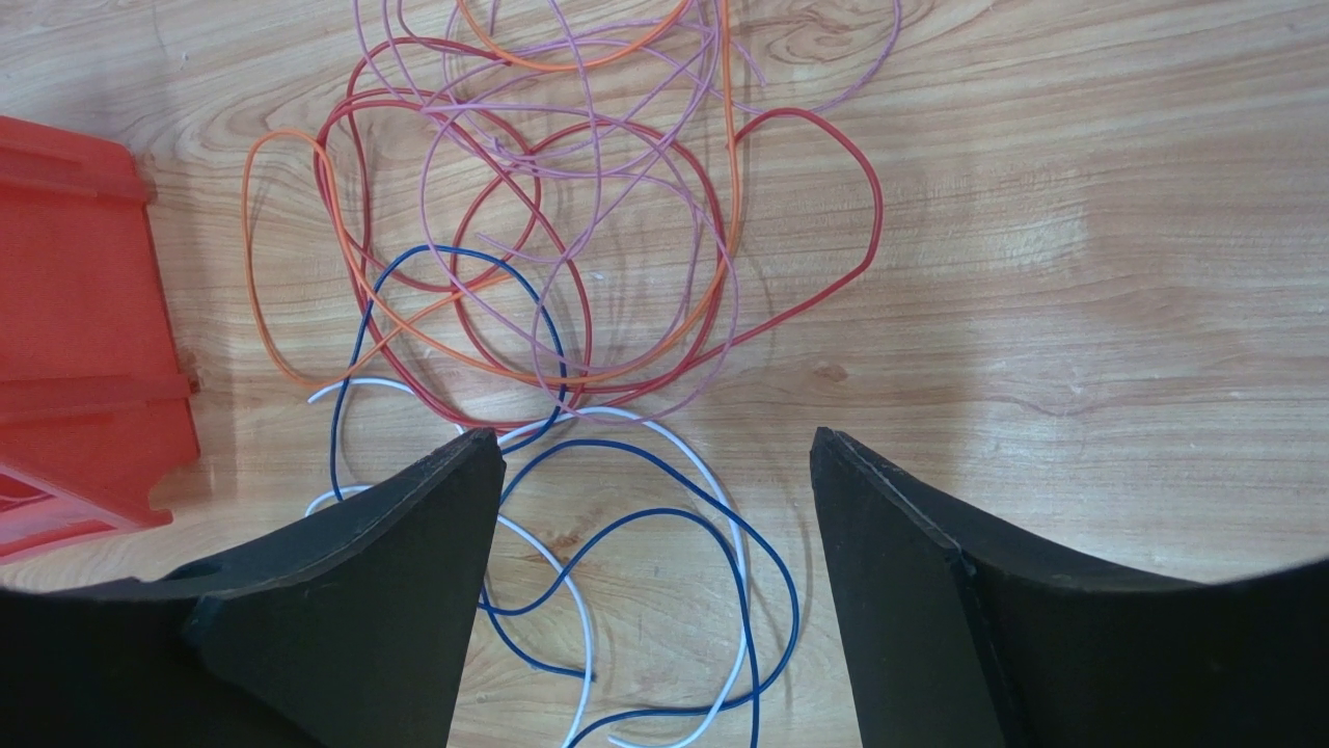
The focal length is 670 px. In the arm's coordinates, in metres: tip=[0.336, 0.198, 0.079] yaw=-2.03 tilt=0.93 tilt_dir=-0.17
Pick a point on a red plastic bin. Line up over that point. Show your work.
Red plastic bin: at (99, 434)
Going straight down, the gripper lands at: (729, 425)
Gap right in the image ≈ -0.237 m
Gap up in the image ≈ -0.006 m
Image right, in the arm's axes = (cos(yaw), sin(yaw)) = (cos(-2.03), sin(-2.03)) = (-0.443, -0.896)
Image up, in the arm's axes = (-sin(yaw), cos(yaw)) = (0.896, -0.443)
Move = gap right * image right + gap up * image up = -0.237 * (-0.443, -0.896) + (-0.006) * (0.896, -0.443) = (0.100, 0.215) m
Target = tip + move = (0.336, 0.198) + (0.100, 0.215) = (0.436, 0.413) m
Distance to move = sqrt(0.100^2 + 0.215^2) = 0.237 m
Lined up already (within 0.02 m)? 0.237 >= 0.02, so no
